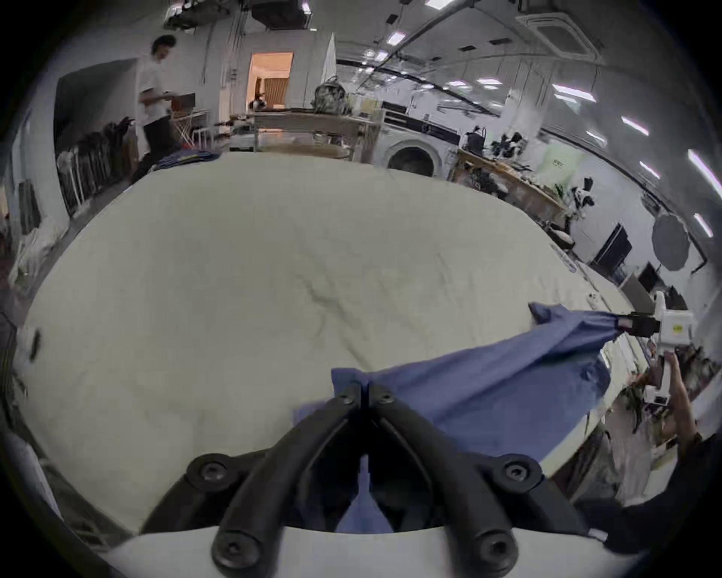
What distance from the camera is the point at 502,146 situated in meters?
3.254

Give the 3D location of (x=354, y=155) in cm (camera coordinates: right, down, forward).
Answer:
(-5.8, -107.4, 149.8)

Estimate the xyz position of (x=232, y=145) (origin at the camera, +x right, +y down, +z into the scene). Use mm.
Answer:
(-2207, -2473, 2705)

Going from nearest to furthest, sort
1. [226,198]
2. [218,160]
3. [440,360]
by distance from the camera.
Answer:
[440,360] → [226,198] → [218,160]

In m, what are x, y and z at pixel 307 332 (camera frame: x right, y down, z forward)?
(-0.066, 0.052, 0.250)

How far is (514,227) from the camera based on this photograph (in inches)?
30.39

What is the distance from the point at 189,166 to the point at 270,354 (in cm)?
81.2

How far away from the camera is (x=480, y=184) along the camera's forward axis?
3.695 m

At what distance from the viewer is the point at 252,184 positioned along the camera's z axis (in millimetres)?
491

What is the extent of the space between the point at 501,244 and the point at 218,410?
2.516 ft

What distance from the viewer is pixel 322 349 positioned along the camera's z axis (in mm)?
241

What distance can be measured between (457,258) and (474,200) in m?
0.616

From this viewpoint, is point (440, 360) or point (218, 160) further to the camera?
point (218, 160)

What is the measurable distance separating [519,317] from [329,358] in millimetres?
385

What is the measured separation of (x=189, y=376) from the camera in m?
0.173

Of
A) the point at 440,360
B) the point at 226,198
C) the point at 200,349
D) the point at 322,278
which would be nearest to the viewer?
the point at 200,349

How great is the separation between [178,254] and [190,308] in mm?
127

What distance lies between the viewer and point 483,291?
391mm

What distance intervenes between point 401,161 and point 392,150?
11.3 cm

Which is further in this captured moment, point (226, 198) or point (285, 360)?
point (226, 198)

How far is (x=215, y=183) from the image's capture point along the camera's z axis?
1.516 feet

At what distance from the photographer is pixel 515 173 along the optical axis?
1549 millimetres

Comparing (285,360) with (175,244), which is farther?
(175,244)
